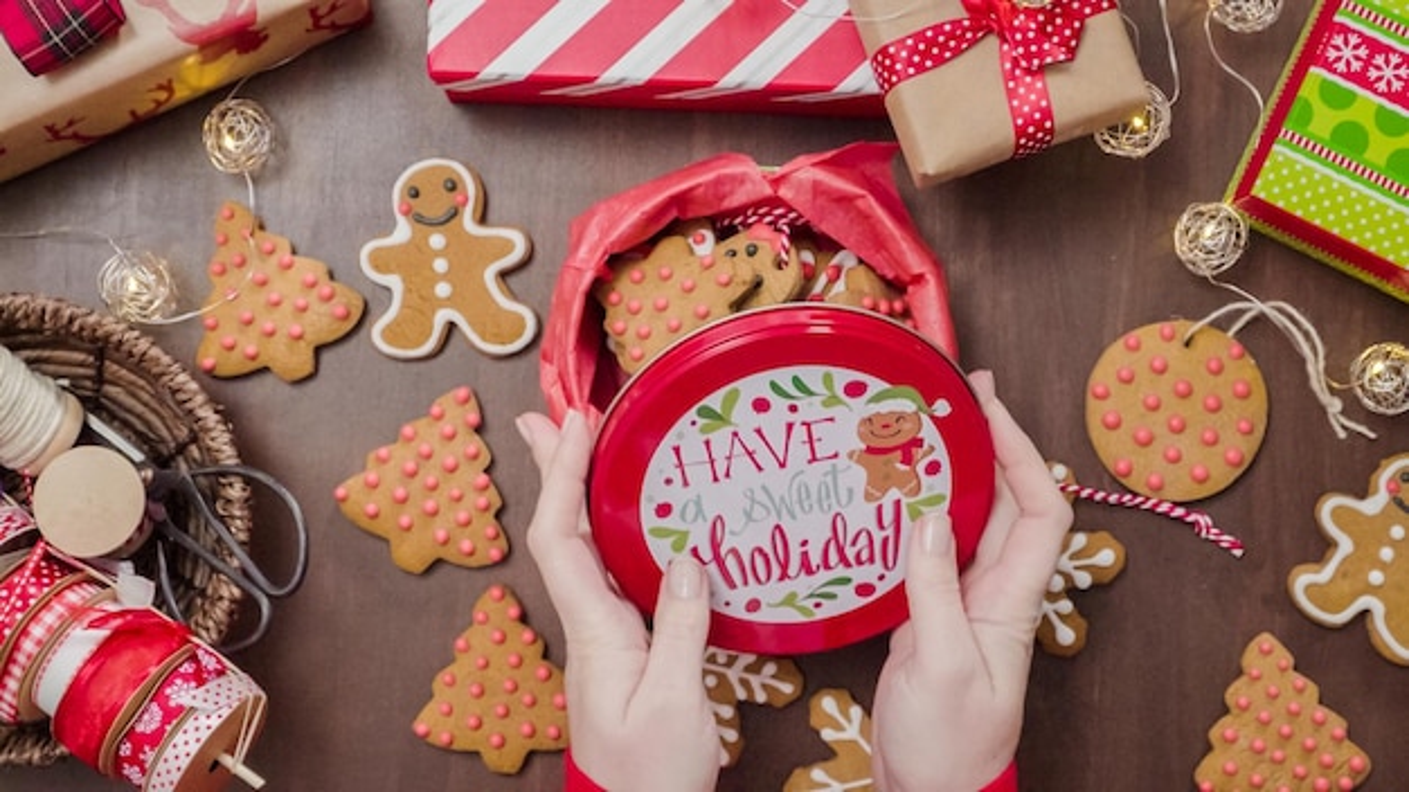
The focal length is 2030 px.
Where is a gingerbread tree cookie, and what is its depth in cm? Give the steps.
Pixel: (496, 691)
Endpoints: (491, 768), (503, 586)
Apparent size = √((503 − 491)² + (768 − 586)²) = 182 px
Physical size ≈ 9.1 cm
Distance = focal length × physical size ÷ apparent size = 2030 × 9.1 ÷ 182 = 101.5 cm
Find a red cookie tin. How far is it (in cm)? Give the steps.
Pixel: (791, 471)
Endpoints: (593, 520), (984, 426)
Apparent size = √((984 − 593)² + (520 − 426)²) = 402 px
Physical size ≈ 17.8 cm
Distance = focal length × physical size ÷ apparent size = 2030 × 17.8 ÷ 402 = 89.9 cm
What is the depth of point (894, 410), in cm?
88.7
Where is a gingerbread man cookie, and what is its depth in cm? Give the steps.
Pixel: (446, 268)
Endpoints: (422, 160), (480, 349)
Apparent size = √((480 − 422)² + (349 − 160)²) = 198 px
Physical size ≈ 9.9 cm
Distance = focal length × physical size ÷ apparent size = 2030 × 9.9 ÷ 198 = 101.5 cm
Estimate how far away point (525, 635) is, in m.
1.006
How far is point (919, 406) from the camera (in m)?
0.888
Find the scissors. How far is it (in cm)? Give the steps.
Pixel: (201, 505)
Endpoints: (86, 415), (277, 597)
Apparent size = √((277 − 86)² + (597 − 415)²) = 264 px
Physical size ≈ 12.5 cm
Distance = focal length × physical size ÷ apparent size = 2030 × 12.5 ÷ 264 = 96.1 cm
